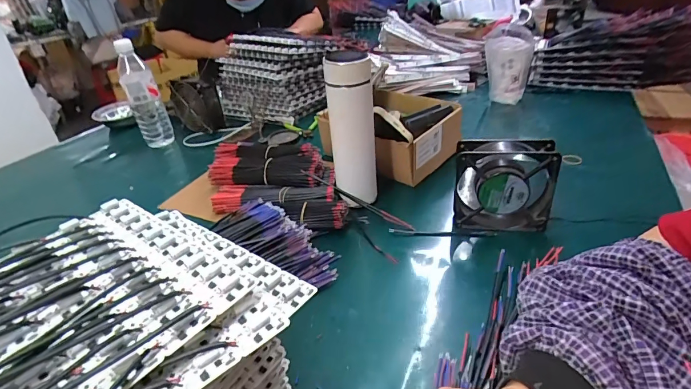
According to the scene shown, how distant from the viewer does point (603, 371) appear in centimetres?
26.7

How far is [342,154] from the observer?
57.4cm

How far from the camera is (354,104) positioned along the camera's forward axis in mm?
531

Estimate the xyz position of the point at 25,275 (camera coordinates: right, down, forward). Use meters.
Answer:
(-0.233, 0.059, 0.285)

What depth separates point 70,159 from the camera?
37.20 inches

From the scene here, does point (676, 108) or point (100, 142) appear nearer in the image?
point (100, 142)

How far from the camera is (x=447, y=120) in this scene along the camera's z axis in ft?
2.133

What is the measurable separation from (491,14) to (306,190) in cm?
114.8

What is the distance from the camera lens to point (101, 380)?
0.689 feet

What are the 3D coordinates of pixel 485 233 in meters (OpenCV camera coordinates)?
(0.191, 0.053, 0.533)

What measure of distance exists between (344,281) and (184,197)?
0.353 m

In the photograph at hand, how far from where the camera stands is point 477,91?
1.045 metres

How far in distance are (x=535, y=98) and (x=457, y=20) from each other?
0.615 metres

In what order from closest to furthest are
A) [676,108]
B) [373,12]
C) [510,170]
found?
[510,170]
[676,108]
[373,12]

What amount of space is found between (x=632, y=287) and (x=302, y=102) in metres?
0.775

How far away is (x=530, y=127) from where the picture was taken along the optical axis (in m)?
0.857

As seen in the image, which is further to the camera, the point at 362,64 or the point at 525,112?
the point at 525,112

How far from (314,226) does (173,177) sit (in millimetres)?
522

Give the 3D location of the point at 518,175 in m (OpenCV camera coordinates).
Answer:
(0.216, -0.024, 0.488)

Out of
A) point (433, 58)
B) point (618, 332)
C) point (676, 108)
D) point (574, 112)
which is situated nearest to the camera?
point (618, 332)

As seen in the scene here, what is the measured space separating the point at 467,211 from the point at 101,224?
0.428m

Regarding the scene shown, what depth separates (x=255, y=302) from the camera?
26.4 centimetres
